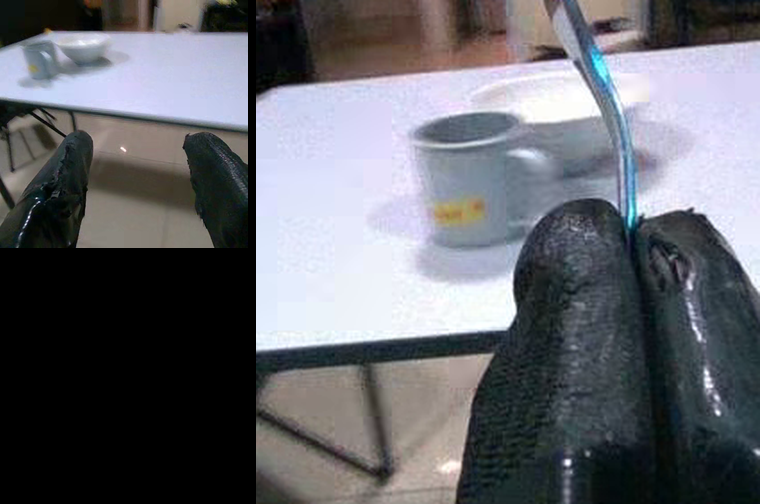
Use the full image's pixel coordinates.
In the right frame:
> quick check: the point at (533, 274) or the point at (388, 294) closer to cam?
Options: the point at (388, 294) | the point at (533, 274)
the point at (533, 274)
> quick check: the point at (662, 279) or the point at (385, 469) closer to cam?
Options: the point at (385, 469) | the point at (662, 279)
the point at (662, 279)
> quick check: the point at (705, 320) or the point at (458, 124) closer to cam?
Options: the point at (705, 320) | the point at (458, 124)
the point at (705, 320)
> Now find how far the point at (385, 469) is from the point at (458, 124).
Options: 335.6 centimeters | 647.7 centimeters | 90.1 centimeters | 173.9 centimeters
90.1 centimeters
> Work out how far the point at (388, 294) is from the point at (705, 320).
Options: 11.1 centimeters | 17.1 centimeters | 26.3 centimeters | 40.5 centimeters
40.5 centimeters
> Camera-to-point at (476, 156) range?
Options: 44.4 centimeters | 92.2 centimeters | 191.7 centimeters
44.4 centimeters
